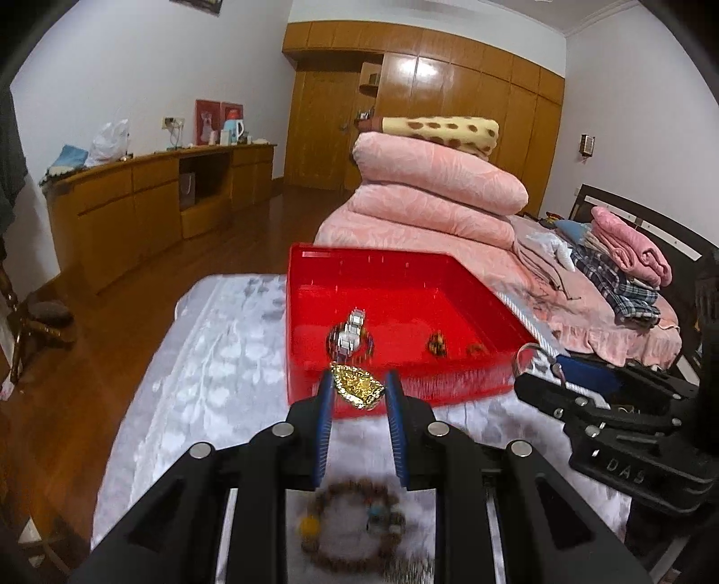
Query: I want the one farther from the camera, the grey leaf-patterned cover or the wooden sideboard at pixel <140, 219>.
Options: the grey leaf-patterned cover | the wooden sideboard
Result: the wooden sideboard
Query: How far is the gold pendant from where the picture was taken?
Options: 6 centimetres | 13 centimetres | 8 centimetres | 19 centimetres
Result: 13 centimetres
